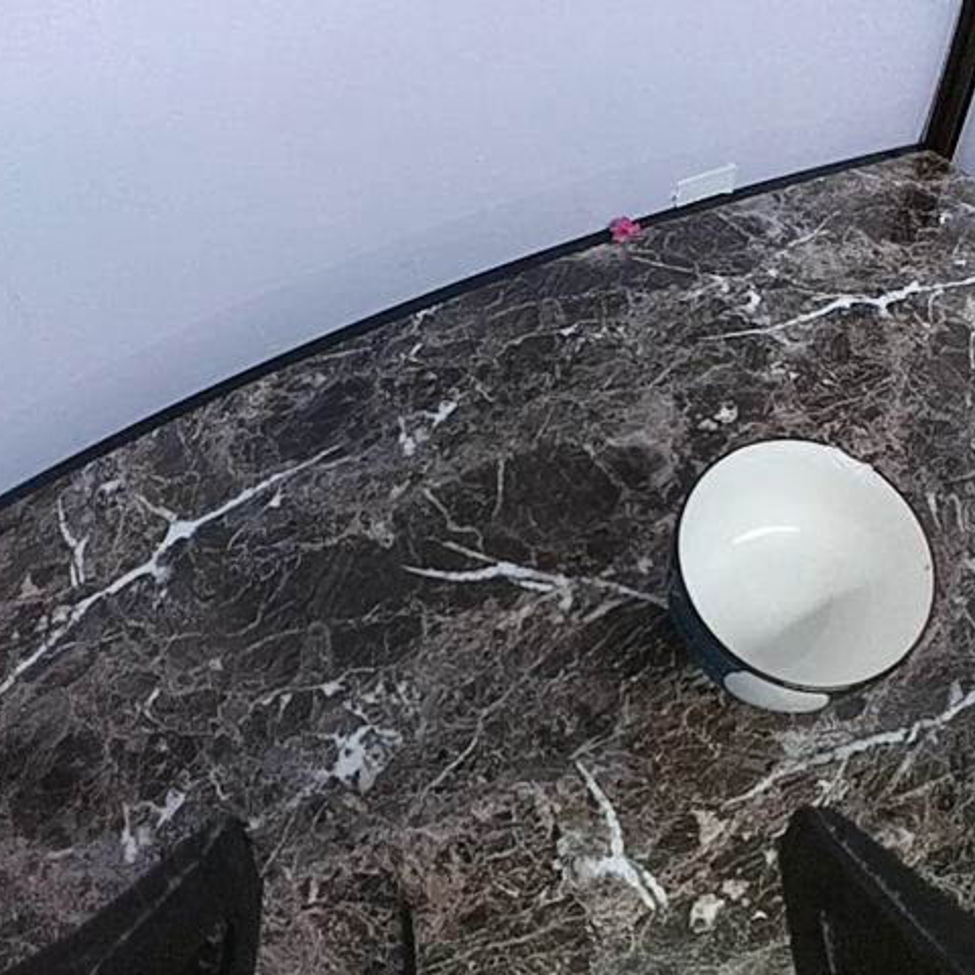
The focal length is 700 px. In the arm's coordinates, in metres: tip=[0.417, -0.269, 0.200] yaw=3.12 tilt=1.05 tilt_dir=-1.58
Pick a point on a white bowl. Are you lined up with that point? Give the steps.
White bowl: at (807, 571)
Spot straight below the gripper: (535, 907)
Error right in the picture ~ 0.129 m
Error up in the picture ~ 0.136 m
Picture right, in the arm's axes = (cos(yaw), sin(yaw)) = (cos(3.12), sin(3.12)) = (-1.000, 0.022)
Picture up, in the arm's axes = (-sin(yaw), cos(yaw)) = (-0.022, -1.000)
Move = error right * picture right + error up * picture up = 0.129 * (-1.000, 0.022) + 0.136 * (-0.022, -1.000) = (-0.132, -0.133) m
Target = tip + move = (0.417, -0.269) + (-0.132, -0.133) = (0.285, -0.402) m
Distance to move = sqrt((-0.132)**2 + (-0.133)**2) = 0.187 m
Lined up (within 0.02 m)? 0.187 >= 0.02, so no
